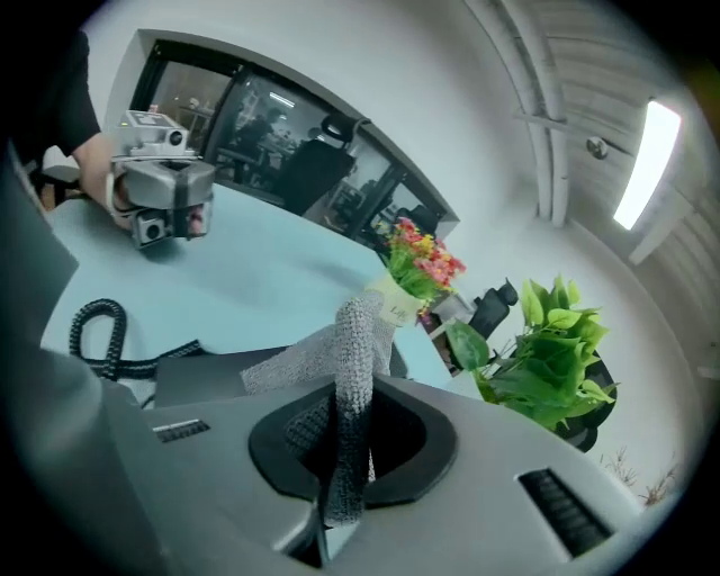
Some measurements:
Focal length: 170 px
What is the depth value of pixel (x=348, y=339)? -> 7.7 cm
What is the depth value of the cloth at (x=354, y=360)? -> 7.5 cm
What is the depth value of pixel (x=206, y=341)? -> 14.0 cm
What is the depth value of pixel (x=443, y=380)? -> 33.0 cm
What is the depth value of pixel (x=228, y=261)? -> 22.9 cm
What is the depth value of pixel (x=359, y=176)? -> 172.5 cm
